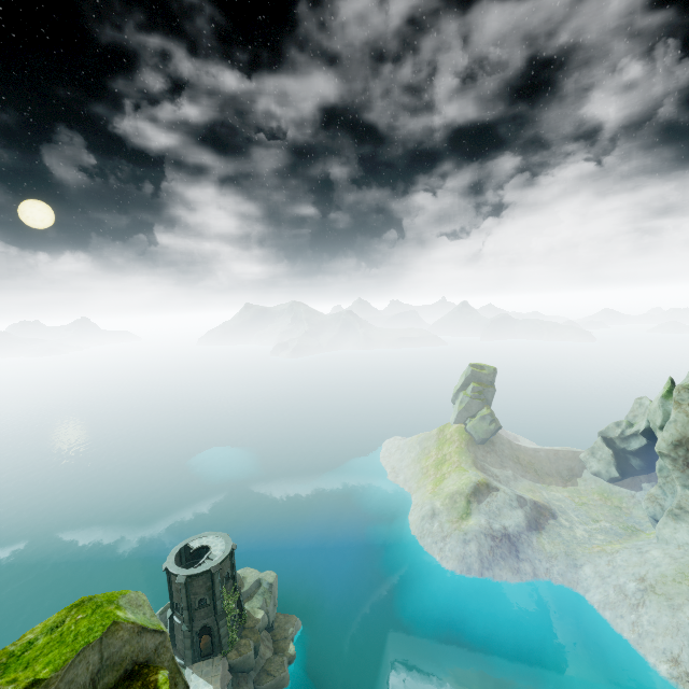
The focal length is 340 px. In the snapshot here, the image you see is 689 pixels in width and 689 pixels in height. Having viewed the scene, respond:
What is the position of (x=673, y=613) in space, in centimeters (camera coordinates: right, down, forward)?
(3834, 3131, 4016)

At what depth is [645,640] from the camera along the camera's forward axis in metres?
40.2

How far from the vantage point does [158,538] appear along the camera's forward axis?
258ft

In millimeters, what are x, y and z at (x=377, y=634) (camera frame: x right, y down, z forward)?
(4855, 42899, 50938)

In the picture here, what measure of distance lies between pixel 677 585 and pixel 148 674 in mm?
61764

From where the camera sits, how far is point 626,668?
3953 centimetres

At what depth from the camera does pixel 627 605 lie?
43.4 metres

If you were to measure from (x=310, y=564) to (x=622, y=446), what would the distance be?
216 feet

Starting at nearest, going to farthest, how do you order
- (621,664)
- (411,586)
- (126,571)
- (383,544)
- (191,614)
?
(191,614)
(621,664)
(411,586)
(383,544)
(126,571)

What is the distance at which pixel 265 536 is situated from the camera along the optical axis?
75.2 meters

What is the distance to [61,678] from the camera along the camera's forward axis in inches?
182

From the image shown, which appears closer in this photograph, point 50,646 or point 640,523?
point 50,646

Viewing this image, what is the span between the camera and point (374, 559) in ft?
206

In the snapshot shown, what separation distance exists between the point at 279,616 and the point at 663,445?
6051 centimetres

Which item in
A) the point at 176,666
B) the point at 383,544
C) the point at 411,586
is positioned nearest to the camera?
the point at 176,666

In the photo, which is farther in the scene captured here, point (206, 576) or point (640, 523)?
point (640, 523)

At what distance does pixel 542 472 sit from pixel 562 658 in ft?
124

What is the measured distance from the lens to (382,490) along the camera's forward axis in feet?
262

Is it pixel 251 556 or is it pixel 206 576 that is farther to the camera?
pixel 251 556

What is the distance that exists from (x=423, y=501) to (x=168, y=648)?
69229mm

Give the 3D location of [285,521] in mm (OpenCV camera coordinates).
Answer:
(-13487, 40707, 79188)

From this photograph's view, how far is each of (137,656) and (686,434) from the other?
2707 inches

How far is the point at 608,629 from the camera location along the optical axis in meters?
43.2
